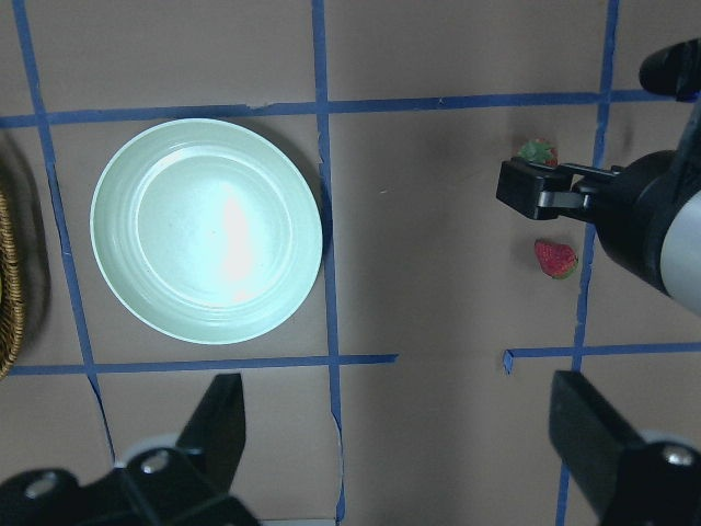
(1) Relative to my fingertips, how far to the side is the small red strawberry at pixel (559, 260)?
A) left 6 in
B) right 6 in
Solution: B
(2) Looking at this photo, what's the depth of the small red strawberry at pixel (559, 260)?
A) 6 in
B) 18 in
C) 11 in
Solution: B
